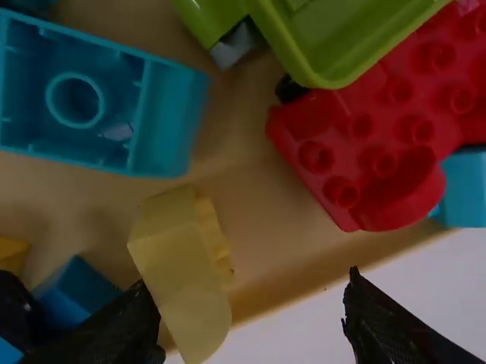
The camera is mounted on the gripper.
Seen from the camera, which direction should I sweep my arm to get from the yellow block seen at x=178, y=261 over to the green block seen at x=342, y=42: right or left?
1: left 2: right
2
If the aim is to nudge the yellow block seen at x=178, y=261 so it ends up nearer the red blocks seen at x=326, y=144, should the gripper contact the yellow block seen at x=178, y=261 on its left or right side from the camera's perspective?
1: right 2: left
2
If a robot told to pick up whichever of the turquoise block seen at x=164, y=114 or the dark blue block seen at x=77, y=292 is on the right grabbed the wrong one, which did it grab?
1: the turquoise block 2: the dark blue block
2
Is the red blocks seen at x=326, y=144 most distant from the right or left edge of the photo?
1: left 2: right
1
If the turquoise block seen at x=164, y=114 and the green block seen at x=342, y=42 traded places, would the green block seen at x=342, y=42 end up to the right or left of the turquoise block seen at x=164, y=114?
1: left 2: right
1
